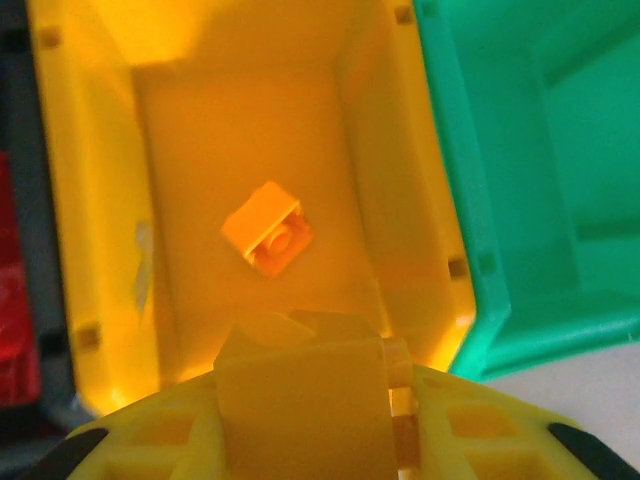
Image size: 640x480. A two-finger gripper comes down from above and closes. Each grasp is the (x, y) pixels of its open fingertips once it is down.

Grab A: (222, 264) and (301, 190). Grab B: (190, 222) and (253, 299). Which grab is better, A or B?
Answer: A

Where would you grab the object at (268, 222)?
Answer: [[227, 191], [303, 266]]

